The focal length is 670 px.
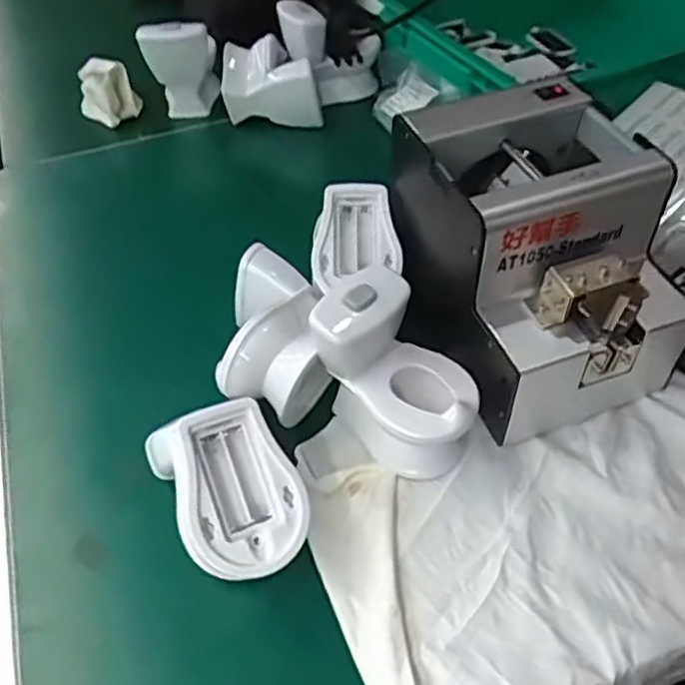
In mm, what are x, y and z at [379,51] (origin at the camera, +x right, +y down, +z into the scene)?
(39, -301, 694)

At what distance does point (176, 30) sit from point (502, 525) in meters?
0.528

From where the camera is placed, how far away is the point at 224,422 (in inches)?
14.06

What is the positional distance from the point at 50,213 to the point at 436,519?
57.0 cm

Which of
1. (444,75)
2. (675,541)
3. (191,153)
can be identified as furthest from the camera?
(191,153)

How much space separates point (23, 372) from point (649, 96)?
2.332 feet

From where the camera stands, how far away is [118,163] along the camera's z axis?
71.6 cm

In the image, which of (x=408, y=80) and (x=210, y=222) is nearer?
(x=408, y=80)

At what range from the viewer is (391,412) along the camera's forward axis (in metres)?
0.395

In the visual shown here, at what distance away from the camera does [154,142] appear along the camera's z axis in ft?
2.282

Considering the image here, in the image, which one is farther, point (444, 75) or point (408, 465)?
point (444, 75)

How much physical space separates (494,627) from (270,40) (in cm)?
57.2

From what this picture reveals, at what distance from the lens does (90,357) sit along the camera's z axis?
2.644 feet

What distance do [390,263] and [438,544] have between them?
7.34 inches

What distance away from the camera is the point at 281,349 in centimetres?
44.3

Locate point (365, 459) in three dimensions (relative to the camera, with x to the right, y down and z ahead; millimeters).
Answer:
(15, 75, 431)

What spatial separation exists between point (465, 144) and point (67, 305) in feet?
1.773

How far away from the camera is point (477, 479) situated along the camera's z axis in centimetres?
41.6

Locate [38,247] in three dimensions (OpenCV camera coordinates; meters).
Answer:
(-0.343, -0.108, 0.758)

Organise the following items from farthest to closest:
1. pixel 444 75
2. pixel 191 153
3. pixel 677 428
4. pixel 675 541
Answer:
pixel 191 153 → pixel 444 75 → pixel 677 428 → pixel 675 541

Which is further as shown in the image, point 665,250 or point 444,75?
point 444,75

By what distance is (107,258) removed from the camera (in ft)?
2.519

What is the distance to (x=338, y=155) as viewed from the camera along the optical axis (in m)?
0.686
